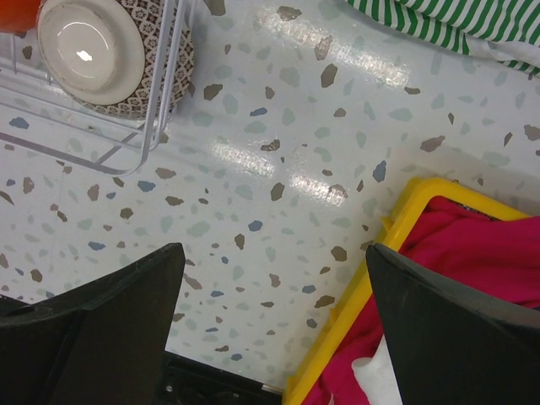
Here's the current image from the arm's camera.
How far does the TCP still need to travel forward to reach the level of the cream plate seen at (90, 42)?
140 mm
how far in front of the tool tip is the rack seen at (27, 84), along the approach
206 mm
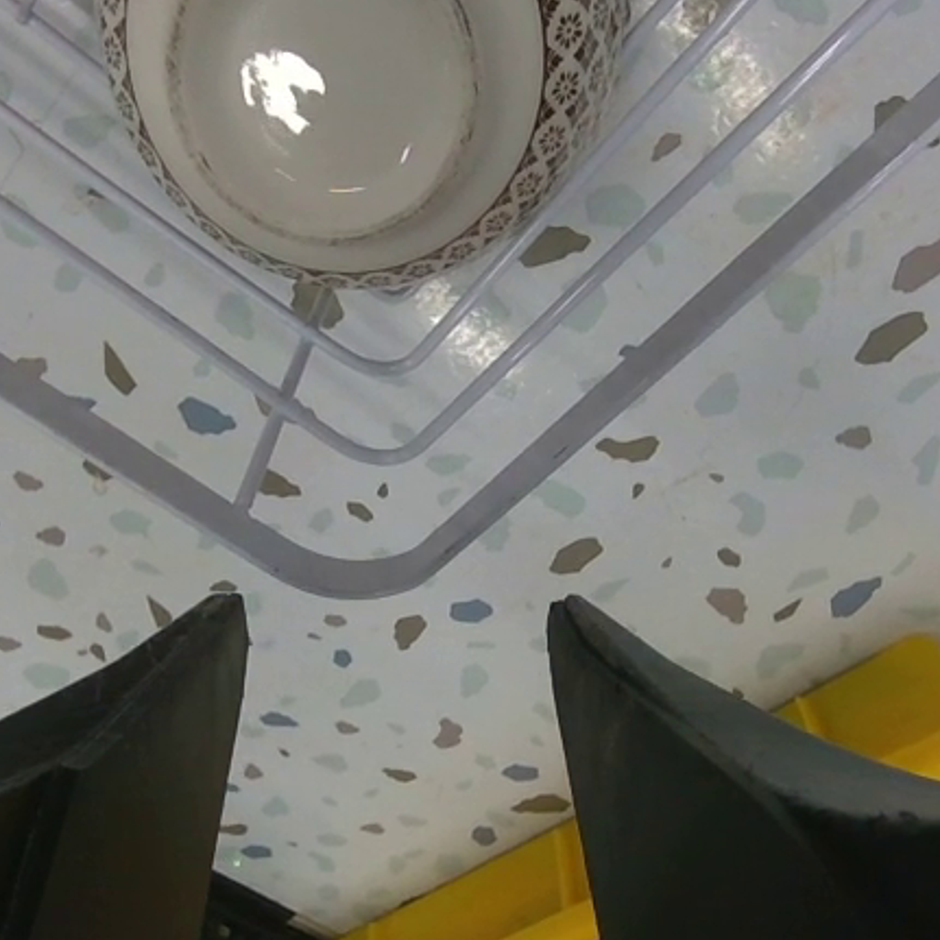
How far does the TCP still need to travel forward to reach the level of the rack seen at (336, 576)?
14 mm
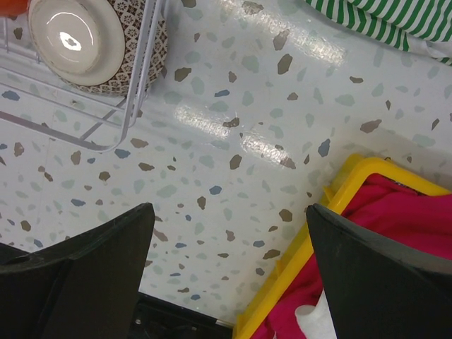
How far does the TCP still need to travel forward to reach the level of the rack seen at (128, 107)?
75 mm
